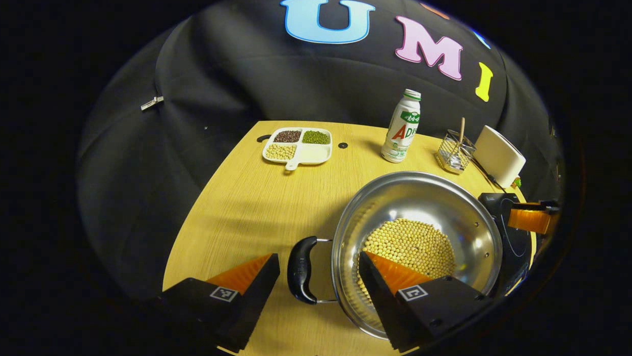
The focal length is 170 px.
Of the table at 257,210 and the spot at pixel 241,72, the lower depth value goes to the table at 257,210.
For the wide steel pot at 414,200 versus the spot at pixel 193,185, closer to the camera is the wide steel pot at 414,200.
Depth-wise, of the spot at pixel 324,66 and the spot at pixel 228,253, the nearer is the spot at pixel 228,253.
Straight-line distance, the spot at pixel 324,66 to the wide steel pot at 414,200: 535 millimetres.
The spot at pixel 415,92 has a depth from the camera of 256 millimetres.
